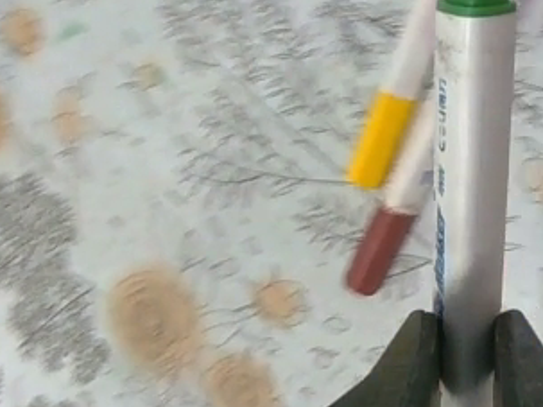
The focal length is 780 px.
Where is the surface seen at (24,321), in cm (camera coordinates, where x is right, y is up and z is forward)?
(-9.3, -4.7, 33.5)

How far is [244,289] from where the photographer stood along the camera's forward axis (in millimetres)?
278

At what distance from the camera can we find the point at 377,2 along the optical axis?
0.239m

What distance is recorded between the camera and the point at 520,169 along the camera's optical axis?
8.66 inches

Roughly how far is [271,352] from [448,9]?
0.178m

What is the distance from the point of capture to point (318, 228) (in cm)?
25.9

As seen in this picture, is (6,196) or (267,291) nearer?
(267,291)

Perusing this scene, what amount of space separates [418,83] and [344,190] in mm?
45

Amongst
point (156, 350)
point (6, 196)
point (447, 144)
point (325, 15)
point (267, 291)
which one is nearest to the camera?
point (447, 144)

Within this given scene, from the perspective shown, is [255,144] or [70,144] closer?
[255,144]

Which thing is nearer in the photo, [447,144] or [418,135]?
[447,144]

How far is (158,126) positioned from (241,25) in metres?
0.048

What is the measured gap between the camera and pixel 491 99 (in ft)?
0.390

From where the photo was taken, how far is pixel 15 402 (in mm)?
345

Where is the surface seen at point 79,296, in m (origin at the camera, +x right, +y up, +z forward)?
(-0.069, -0.036, 0.318)

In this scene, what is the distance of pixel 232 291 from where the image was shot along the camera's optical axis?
0.281m

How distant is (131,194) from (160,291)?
0.036 m

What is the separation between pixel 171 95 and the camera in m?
0.284

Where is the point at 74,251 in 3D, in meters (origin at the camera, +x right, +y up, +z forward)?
(-0.071, -0.019, 0.317)

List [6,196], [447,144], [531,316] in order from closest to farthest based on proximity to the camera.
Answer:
[447,144], [531,316], [6,196]

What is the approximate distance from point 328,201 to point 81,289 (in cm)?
11.2

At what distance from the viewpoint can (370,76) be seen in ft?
0.796

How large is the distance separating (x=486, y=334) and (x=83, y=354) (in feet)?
0.719
